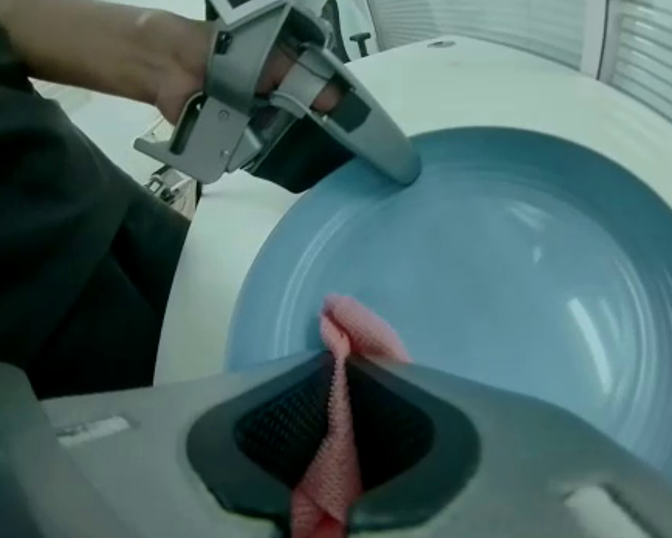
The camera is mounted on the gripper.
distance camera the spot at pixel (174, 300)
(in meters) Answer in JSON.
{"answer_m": 0.197}
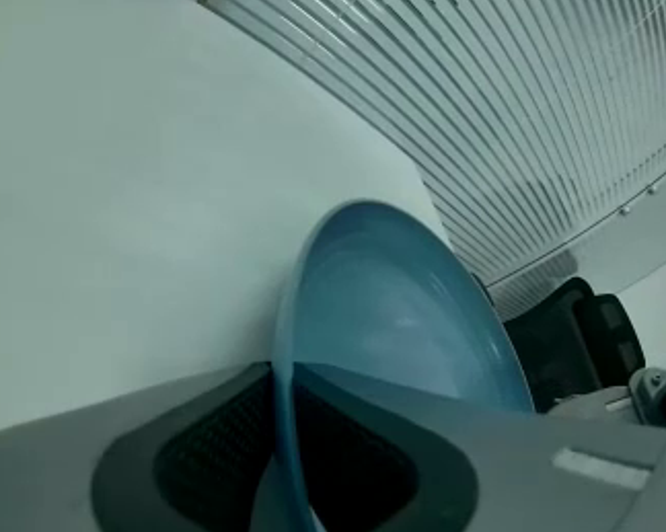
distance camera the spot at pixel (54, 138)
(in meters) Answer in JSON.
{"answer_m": 0.091}
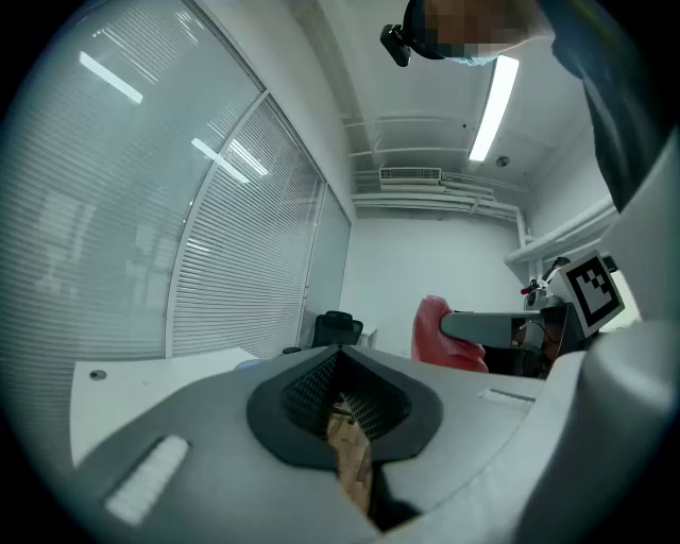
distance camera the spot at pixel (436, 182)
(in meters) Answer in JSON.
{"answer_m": 2.062}
